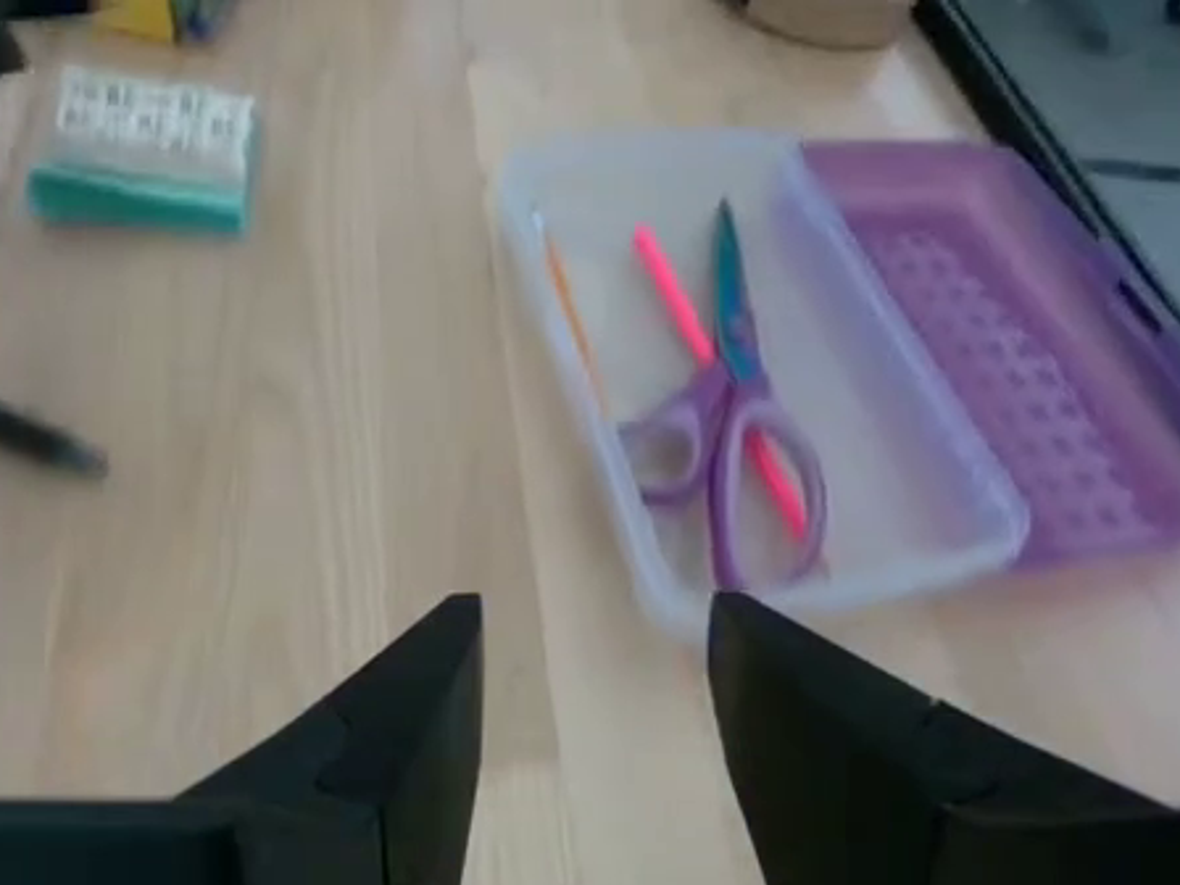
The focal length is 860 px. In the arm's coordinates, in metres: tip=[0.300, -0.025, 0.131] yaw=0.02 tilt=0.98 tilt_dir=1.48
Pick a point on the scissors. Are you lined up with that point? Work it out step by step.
Scissors: pixel (723, 412)
Going straight down, the gripper lands at: (468, 858)
Gap right in the image ≈ 0.084 m
Gap up in the image ≈ 0.146 m
Image right, in the arm's axes = (cos(yaw), sin(yaw)) = (cos(0.02), sin(0.02)) = (1.000, 0.020)
Image up, in the arm's axes = (-sin(yaw), cos(yaw)) = (-0.020, 1.000)
Move = gap right × image right + gap up × image up = 0.084 × (1.000, 0.020) + 0.146 × (-0.020, 1.000) = (0.081, 0.148) m
Target = tip + move = (0.300, -0.025) + (0.081, 0.148) = (0.381, 0.123) m
Distance to move = √(0.081² + 0.148²) = 0.169 m
Lined up (within 0.02 m)? 0.169 ≥ 0.02, so no
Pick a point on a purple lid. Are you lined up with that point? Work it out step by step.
Purple lid: pixel (1136, 459)
Going straight down, the gripper lands at: (468, 858)
Gap right in the image ≈ 0.270 m
Gap up in the image ≈ 0.160 m
Image right, in the arm's axes = (cos(yaw), sin(yaw)) = (cos(0.02), sin(0.02)) = (1.000, 0.020)
Image up, in the arm's axes = (-sin(yaw), cos(yaw)) = (-0.020, 1.000)
Move = gap right × image right + gap up × image up = 0.270 × (1.000, 0.020) + 0.160 × (-0.020, 1.000) = (0.267, 0.165) m
Target = tip + move = (0.300, -0.025) + (0.267, 0.165) = (0.567, 0.140) m
Distance to move = √(0.267² + 0.165²) = 0.314 m
Lined up (within 0.02 m)? 0.314 ≥ 0.02, so no
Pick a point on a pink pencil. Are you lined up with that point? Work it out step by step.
Pink pencil: pixel (662, 275)
Going straight down, the gripper lands at: (468, 858)
Gap right in the image ≈ 0.072 m
Gap up in the image ≈ 0.224 m
Image right, in the arm's axes = (cos(yaw), sin(yaw)) = (cos(0.02), sin(0.02)) = (1.000, 0.020)
Image up, in the arm's axes = (-sin(yaw), cos(yaw)) = (-0.020, 1.000)
Move = gap right × image right + gap up × image up = 0.072 × (1.000, 0.020) + 0.224 × (-0.020, 1.000) = (0.068, 0.225) m
Target = tip + move = (0.300, -0.025) + (0.068, 0.225) = (0.368, 0.200) m
Distance to move = √(0.068² + 0.225²) = 0.235 m
Lined up (within 0.02 m)? 0.235 ≥ 0.02, so no
